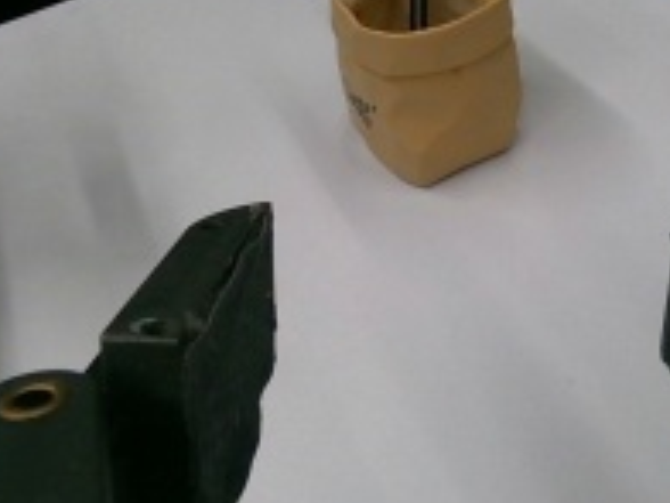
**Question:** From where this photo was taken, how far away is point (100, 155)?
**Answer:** 38.0 cm

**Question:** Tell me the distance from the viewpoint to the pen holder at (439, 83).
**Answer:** 27.1 cm

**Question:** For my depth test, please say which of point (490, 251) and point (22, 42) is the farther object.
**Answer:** point (22, 42)

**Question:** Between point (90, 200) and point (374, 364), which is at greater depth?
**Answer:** point (90, 200)

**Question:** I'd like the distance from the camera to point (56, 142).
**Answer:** 39.5 cm

